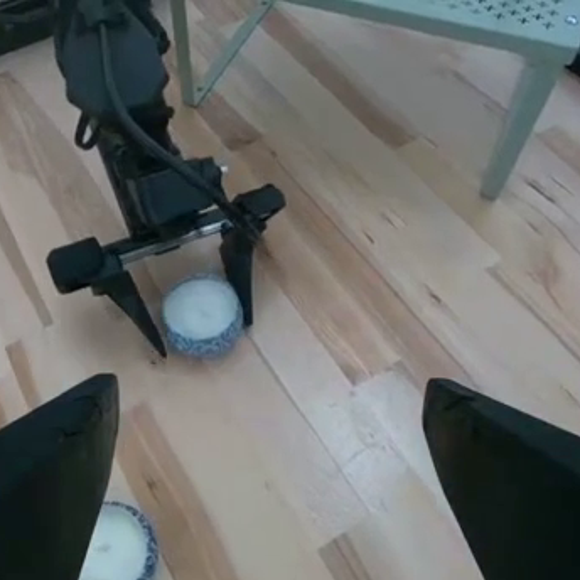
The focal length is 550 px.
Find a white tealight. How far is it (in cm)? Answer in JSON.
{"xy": [199, 311], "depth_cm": 41.3}
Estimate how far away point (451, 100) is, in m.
0.56
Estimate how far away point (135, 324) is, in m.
0.41
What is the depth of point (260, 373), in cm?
42.2
